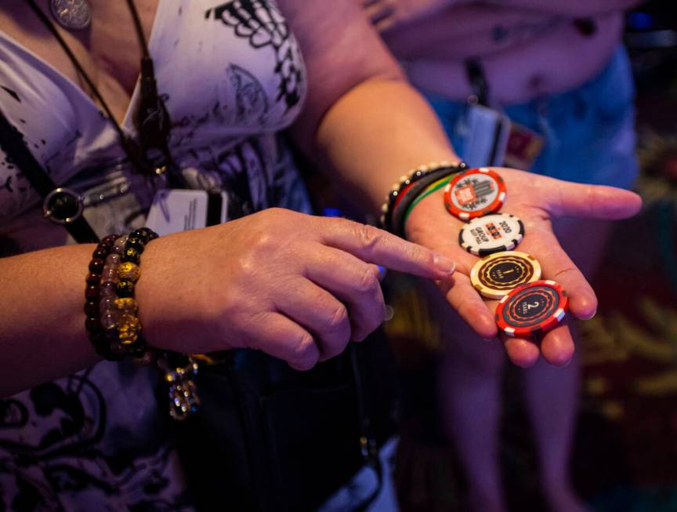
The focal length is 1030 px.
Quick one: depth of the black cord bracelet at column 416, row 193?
63.6 cm
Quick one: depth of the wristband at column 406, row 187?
64.2 cm
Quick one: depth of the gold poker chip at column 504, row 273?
59.4 cm
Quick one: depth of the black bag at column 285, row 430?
63.0 cm
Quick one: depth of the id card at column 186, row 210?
61.8 cm
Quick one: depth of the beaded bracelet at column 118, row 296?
53.4 cm
